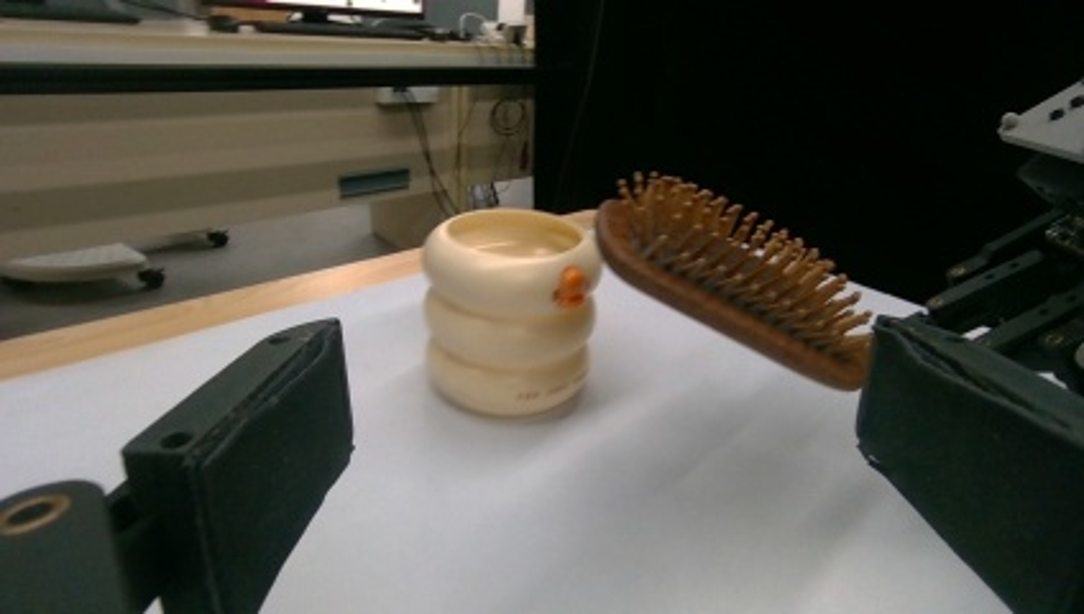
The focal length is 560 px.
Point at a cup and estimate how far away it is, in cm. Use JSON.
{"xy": [510, 313], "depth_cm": 28.6}
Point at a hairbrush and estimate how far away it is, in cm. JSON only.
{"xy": [735, 277], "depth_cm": 21.6}
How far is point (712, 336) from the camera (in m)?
0.43
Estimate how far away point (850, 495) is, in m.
0.29
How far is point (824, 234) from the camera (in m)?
1.30
